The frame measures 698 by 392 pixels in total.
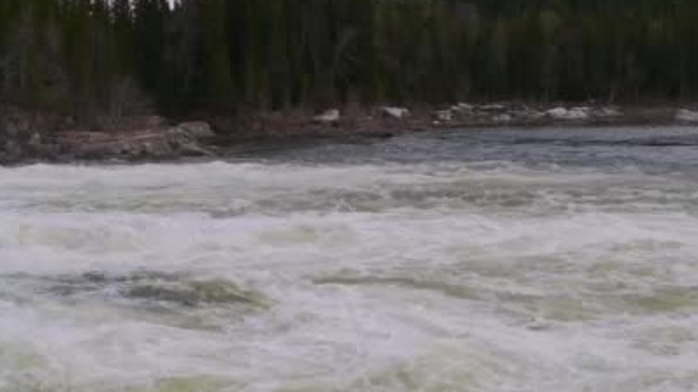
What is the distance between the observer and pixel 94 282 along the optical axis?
11.6 metres

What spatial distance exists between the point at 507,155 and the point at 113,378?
26534mm

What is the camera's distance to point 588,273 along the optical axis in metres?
12.1

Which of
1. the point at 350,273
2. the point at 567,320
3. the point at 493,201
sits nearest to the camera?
the point at 567,320

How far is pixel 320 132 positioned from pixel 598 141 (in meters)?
16.2

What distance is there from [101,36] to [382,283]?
50469 mm

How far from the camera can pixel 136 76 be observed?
60208mm

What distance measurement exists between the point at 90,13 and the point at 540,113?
31.4 metres

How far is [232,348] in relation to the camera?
8882 millimetres

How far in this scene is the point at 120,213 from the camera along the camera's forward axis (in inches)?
674

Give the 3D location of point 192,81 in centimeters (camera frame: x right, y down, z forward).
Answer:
(-994, -726, 6131)

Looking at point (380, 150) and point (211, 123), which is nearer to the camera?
point (380, 150)

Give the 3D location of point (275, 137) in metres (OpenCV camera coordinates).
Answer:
(-3.85, -3.02, 50.40)

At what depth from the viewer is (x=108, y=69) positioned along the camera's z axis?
2237 inches

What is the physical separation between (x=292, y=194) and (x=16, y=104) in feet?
98.5

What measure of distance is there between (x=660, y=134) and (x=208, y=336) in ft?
143

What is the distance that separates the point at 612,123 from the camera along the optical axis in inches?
2494

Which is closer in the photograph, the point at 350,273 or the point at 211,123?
the point at 350,273

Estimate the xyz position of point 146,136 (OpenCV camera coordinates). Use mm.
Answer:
(-8456, -2502, 40280)

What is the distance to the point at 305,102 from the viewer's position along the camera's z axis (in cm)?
6400

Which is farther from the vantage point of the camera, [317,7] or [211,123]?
[317,7]

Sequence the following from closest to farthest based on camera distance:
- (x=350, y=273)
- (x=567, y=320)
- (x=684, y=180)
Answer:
(x=567, y=320)
(x=350, y=273)
(x=684, y=180)

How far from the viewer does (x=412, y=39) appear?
78.8 metres
